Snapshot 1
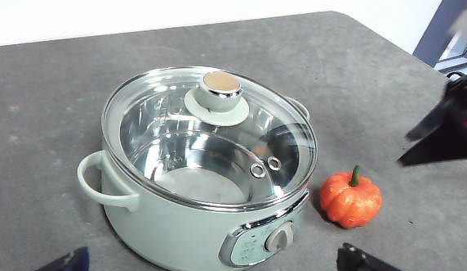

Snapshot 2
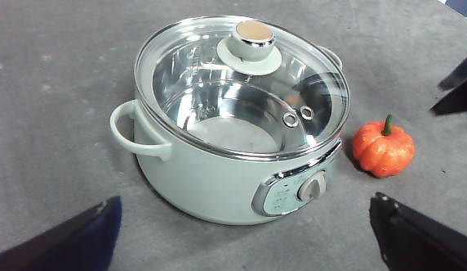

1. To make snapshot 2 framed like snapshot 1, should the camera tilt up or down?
Up
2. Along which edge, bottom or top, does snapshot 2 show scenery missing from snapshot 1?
Bottom
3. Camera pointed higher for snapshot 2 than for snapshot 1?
No
